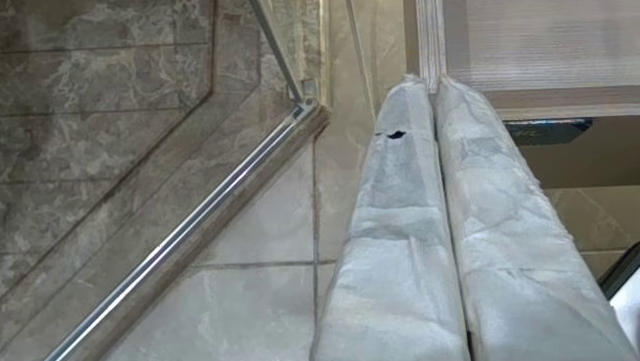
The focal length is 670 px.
Question: I'd like the distance from the camera to pixel (119, 0).
Answer: 77.5 cm

Question: Report the depth value at pixel (316, 191).
Answer: 73.4 cm

Question: Quick one: depth of pixel (221, 345)?
Answer: 69.8 cm

Question: Tell me the distance from the viewpoint to pixel (278, 207).
Answer: 73.1 cm

Question: What's the camera depth reading for pixel (248, 117)?
Answer: 72.9 cm

Question: How far away from the viewer does pixel (128, 31) sit?
Answer: 76.5 cm

Question: Please give distance of pixel (248, 117) from pixel (316, 191).
Answer: 11.2 cm

